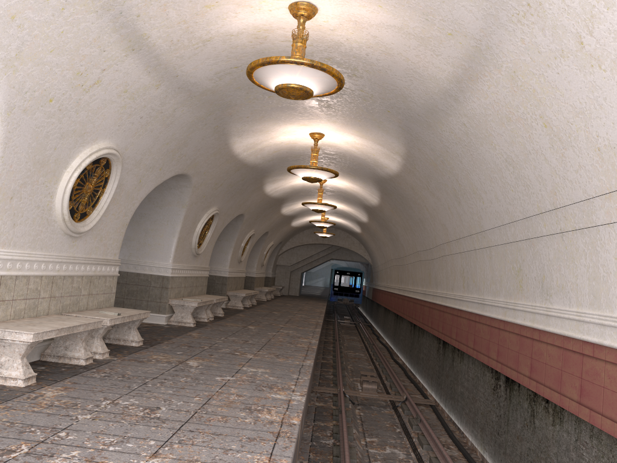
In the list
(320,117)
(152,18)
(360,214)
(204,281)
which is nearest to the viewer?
(152,18)

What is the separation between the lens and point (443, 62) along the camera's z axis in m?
5.55

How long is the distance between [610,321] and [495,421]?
3473mm

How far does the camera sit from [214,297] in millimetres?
13129

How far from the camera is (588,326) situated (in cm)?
469

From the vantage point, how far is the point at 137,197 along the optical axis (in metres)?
8.22

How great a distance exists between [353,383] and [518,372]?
22.4 ft

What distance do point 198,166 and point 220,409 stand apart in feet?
18.8

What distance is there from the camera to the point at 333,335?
68.4 feet

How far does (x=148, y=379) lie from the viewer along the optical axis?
5.75 m

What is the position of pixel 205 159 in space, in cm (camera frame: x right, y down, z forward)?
(-187, -130, 966)

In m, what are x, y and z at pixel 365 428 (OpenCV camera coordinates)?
(0.95, 3.28, 8.88)

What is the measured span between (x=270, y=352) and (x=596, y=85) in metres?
6.20

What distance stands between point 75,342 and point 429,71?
508cm

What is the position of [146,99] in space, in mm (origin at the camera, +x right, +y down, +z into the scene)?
(-1972, -1606, 6488)

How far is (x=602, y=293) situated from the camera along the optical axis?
14.7 feet

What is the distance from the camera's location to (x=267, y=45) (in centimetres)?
638

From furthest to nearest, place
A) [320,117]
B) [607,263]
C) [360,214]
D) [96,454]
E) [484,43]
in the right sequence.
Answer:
[360,214]
[320,117]
[484,43]
[607,263]
[96,454]

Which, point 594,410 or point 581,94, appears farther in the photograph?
point 594,410

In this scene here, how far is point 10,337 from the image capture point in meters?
4.92

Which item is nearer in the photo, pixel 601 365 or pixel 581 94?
pixel 581 94

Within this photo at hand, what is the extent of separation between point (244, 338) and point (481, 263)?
177 inches

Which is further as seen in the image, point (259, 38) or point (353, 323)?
point (353, 323)
